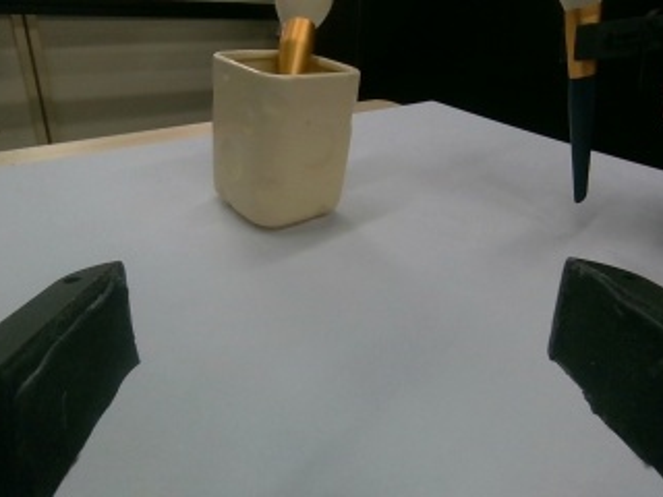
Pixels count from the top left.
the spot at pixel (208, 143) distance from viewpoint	46 cm
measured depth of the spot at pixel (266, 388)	20 cm
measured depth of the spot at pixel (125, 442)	17 cm
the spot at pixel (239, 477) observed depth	17 cm
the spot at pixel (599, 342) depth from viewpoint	8 cm
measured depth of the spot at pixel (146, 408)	18 cm
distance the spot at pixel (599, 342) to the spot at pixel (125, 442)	17 cm
